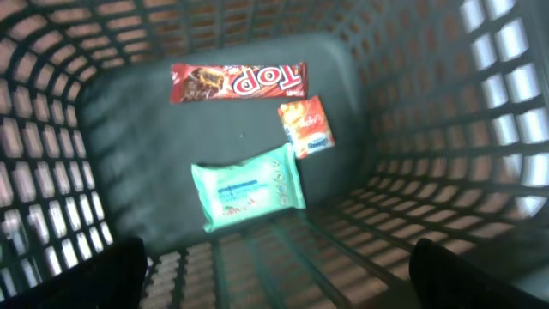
Operator: Camera distance of the mint-green wipes packet at column 249, row 189? In centimetres, please. Just the number.
Robot: 34.1
Operator: Which horizontal and vertical shift centers the end effector on the red foil snack packet at column 202, row 81? In centimetres, please. Just the number. Count right and up as positive.
Robot: [-9.2, 0.1]
Operator: Is the mint-green wipes packet at column 249, row 189 to your left, gripper-wise? Yes or no?
Robot: yes
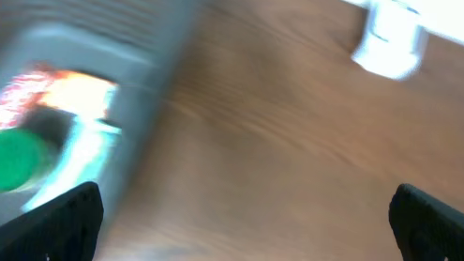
Operator: Camera distance of the green-lidded jar at column 11, row 159? In centimetres, please. Just the number.
Robot: 32.3
Operator: Is the green-lidded jar at column 11, row 159 to your left, gripper-wise? Yes or no?
Robot: yes
